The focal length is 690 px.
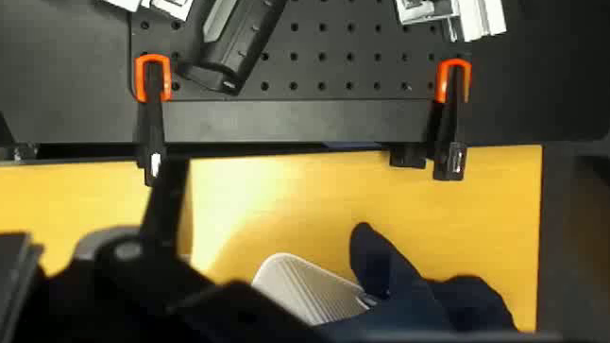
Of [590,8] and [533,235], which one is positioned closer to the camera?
[590,8]

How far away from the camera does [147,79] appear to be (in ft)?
1.846

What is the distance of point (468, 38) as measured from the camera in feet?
2.122

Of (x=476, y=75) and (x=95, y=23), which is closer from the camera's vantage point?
(x=95, y=23)

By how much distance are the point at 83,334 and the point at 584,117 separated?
27.44 inches

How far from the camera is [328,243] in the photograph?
752mm

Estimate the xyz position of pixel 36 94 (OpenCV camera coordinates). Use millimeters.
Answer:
(-228, -66, 571)

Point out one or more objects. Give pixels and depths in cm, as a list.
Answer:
- white basket [302,289]: 73.0 cm
- dark blue cloth [468,302]: 76.6 cm

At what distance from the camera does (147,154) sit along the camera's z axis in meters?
0.554

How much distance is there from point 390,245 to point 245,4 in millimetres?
299

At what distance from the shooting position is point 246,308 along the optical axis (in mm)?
96

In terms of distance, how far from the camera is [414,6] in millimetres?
637

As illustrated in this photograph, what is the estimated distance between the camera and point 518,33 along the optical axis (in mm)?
686

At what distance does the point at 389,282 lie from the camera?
2.303 ft

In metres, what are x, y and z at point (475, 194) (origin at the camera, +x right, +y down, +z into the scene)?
(0.187, 0.024, 0.784)

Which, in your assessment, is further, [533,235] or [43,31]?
[533,235]

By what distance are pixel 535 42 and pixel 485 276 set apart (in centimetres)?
26.8

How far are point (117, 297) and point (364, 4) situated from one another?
0.551 meters
